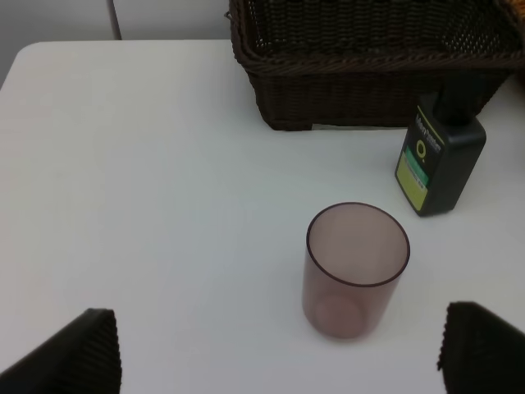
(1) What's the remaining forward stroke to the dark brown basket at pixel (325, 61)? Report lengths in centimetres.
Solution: 36.2
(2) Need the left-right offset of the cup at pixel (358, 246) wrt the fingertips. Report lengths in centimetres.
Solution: 6.7 right
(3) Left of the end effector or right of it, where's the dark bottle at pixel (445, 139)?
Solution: right
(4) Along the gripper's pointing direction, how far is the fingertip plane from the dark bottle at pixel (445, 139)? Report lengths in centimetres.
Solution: 27.6
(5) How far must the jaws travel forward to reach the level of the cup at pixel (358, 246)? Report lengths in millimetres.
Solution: 232
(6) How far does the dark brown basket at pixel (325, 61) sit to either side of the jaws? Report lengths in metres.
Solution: 0.051 right
